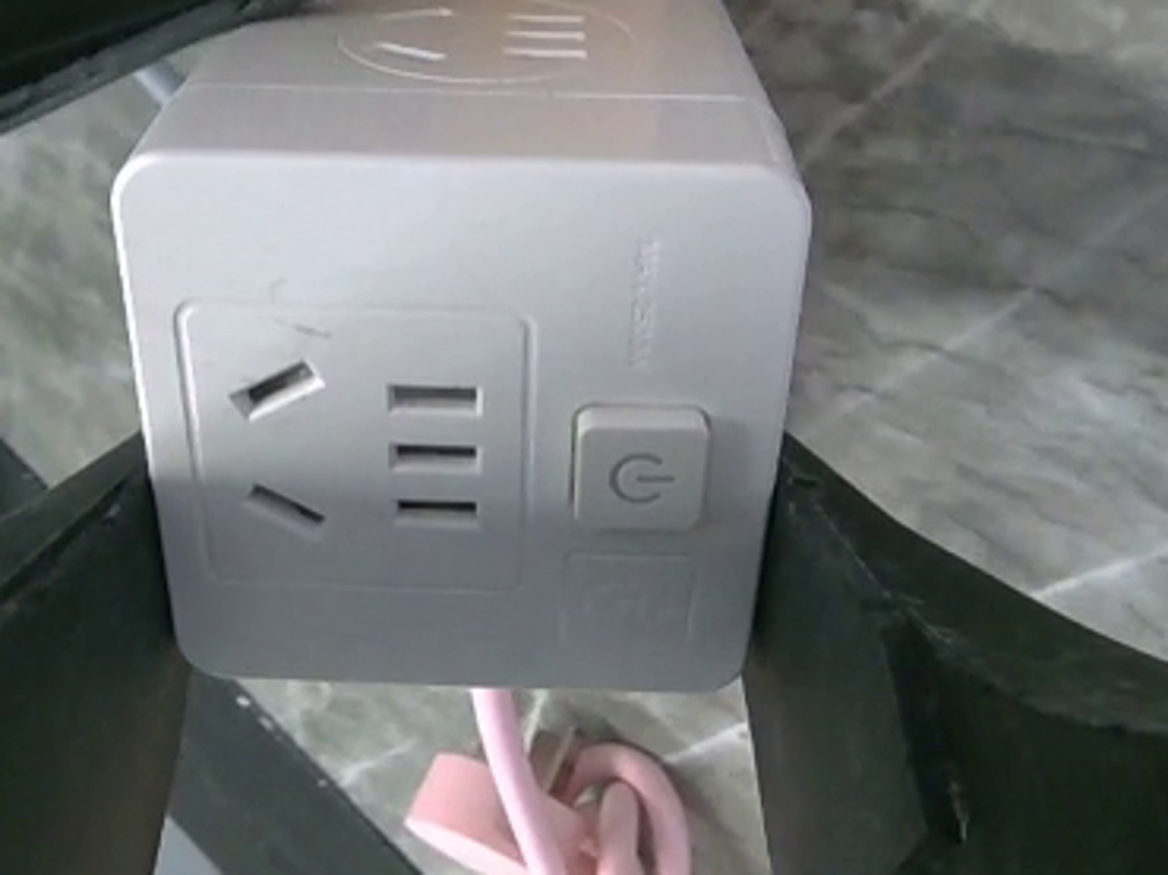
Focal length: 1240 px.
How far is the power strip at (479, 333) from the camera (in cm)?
10.7
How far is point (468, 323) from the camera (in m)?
0.106
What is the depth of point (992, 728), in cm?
6.4
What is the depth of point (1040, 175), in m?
0.162
